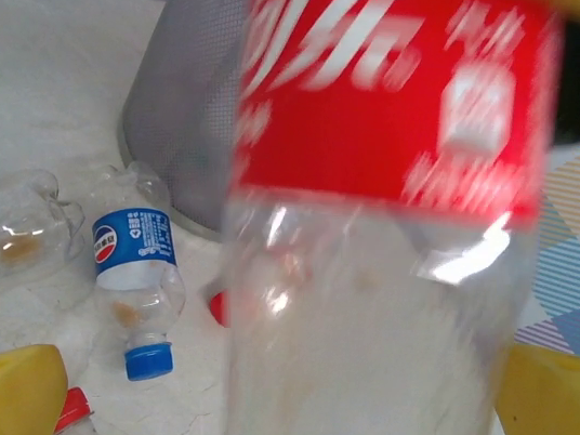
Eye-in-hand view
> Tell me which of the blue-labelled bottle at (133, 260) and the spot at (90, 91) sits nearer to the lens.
The blue-labelled bottle at (133, 260) is nearer.
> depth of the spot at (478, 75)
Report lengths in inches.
It's about 2.8 in away.
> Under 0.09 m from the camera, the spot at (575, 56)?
No.
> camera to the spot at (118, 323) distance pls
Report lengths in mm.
I'd say 293 mm.
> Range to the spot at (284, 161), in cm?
That's 7.4 cm.
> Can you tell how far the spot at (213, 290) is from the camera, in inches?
It's about 14.9 in away.
